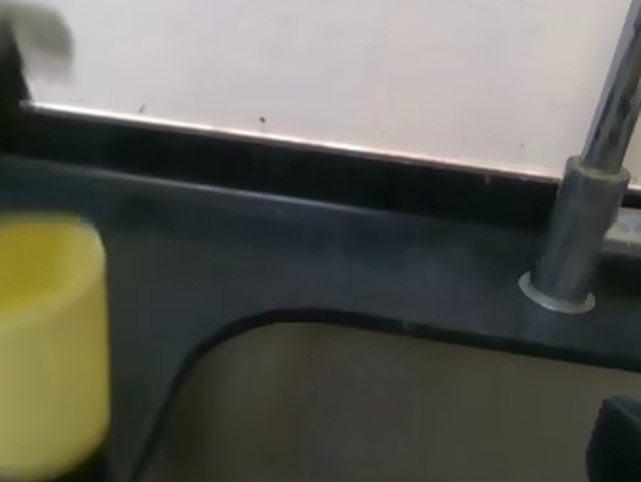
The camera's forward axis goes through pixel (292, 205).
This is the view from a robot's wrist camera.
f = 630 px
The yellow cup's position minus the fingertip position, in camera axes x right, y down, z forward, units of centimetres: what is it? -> (-9.4, 1.4, 11.4)
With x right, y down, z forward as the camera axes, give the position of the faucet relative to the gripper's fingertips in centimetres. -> (18.0, -1.6, 27.8)
